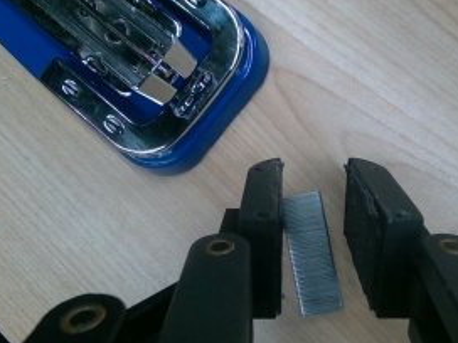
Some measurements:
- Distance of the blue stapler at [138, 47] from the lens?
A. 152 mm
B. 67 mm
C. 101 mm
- C
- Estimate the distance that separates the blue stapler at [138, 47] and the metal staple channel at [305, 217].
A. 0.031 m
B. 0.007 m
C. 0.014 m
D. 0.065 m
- D
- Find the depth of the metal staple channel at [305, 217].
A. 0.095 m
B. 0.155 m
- A
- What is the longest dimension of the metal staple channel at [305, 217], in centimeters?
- 3.0 cm
